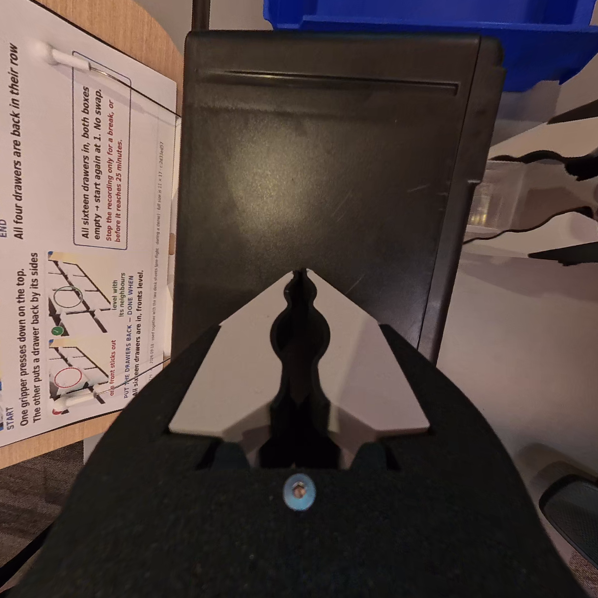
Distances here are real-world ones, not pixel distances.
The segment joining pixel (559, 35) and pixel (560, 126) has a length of 0.092 meters.
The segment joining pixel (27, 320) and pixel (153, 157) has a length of 0.153 meters.
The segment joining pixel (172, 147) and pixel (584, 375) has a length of 0.530 meters.
